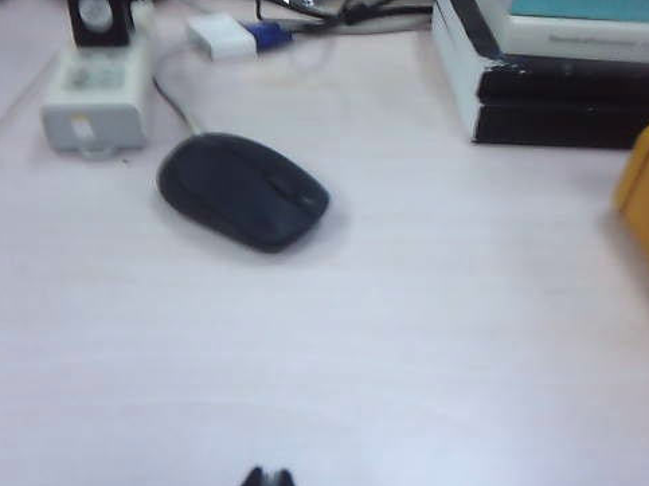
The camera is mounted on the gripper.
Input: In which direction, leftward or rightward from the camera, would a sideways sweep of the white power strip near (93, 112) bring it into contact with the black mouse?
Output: rightward
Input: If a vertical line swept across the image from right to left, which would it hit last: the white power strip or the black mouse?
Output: the white power strip
